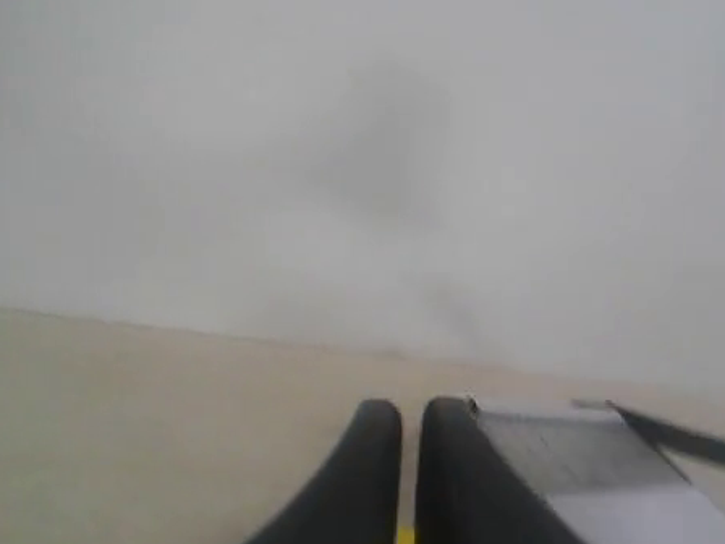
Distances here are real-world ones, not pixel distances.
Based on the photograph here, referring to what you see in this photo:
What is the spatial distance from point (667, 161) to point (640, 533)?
385 mm

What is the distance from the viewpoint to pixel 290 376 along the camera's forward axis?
2.459 feet

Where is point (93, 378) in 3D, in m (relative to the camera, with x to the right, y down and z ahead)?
(-0.217, 0.086, 0.668)

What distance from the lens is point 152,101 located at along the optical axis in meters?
0.637

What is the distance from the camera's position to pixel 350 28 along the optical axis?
646mm

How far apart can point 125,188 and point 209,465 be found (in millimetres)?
234

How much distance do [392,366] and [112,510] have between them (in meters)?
0.357

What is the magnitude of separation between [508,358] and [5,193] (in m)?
0.505

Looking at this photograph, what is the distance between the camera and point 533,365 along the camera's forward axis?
864mm

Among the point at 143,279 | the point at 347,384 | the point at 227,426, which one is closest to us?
the point at 227,426

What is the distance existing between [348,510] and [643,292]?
83.2 centimetres

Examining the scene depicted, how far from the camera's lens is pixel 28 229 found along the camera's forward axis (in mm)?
658

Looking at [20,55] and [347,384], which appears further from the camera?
[347,384]

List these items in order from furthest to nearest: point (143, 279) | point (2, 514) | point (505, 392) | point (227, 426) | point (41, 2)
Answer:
point (505, 392)
point (143, 279)
point (227, 426)
point (41, 2)
point (2, 514)

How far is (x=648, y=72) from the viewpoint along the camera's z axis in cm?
72.9

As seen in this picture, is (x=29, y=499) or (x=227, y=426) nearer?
(x=29, y=499)

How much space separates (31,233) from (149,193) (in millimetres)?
96

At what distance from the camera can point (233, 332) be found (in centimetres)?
74.5

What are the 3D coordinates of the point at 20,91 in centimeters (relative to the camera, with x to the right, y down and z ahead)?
(-25.0, -13.3, 61.1)

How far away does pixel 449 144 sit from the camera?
0.716m

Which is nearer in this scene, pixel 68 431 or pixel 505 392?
pixel 68 431

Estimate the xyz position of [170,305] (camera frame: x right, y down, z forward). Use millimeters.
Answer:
(-168, 29, 720)

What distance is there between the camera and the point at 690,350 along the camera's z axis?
91.1 cm
